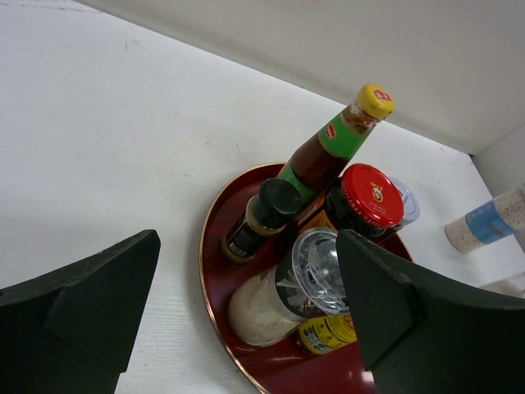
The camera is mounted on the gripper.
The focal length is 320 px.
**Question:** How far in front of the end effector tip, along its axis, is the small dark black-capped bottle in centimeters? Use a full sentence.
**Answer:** Along the tool axis, the small dark black-capped bottle sits beyond the tool tip by 8.5 cm.

